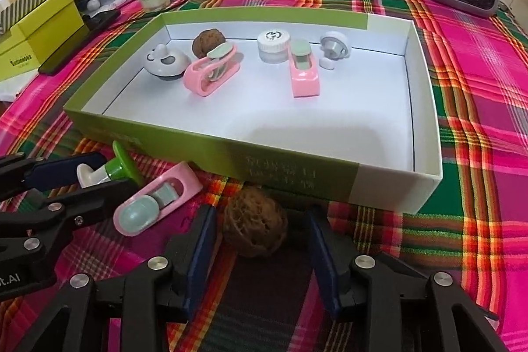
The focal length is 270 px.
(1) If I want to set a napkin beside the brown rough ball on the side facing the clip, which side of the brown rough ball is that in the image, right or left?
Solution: left
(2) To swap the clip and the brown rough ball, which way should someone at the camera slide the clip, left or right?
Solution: right
